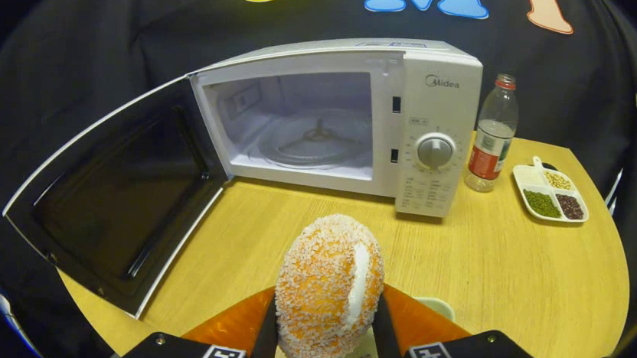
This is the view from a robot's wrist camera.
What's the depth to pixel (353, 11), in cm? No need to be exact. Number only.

49

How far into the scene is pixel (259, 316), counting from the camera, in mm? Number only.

101

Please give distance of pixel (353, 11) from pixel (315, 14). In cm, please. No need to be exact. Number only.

10

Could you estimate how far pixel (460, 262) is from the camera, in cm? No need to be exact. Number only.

26

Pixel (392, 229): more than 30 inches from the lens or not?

no

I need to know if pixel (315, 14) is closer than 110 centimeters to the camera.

yes

